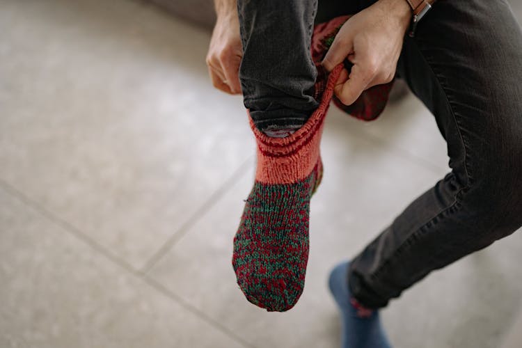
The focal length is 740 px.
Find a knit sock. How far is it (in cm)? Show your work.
Location: (280, 214)
Edge pixels: (259, 305), (339, 65)
Apparent span = √((339 − 259)² + (305 − 65)²) = 253 px
True span ≈ 29.0 cm
Distance from the camera = focal length × true span ÷ apparent span = 740 × 29.0 ÷ 253 = 84.8 cm
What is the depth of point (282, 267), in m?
0.836
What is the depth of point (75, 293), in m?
1.251
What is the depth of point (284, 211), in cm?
85.2
